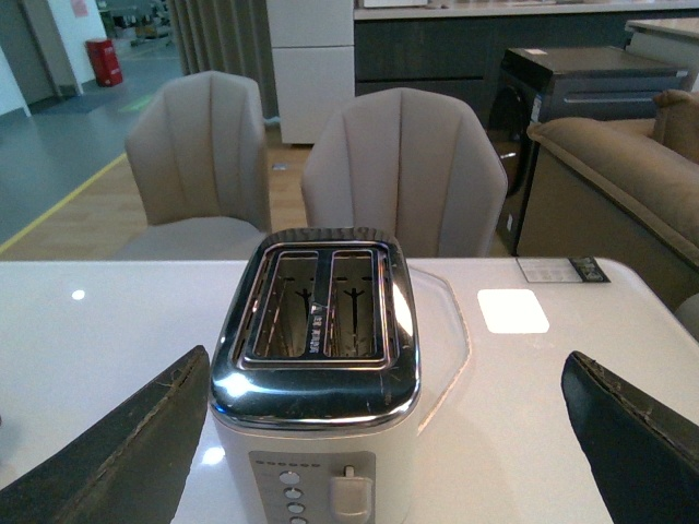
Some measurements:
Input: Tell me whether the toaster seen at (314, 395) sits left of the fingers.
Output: Yes
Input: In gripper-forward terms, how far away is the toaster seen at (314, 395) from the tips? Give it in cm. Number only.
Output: 12.5
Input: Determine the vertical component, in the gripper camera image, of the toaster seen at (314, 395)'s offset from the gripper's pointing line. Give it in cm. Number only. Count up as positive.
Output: -14.2
